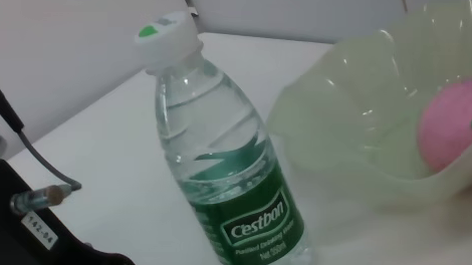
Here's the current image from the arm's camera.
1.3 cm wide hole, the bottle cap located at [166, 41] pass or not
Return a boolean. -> false
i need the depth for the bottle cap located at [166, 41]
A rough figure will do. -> The bottle cap located at [166, 41] sits 30 cm from the camera.
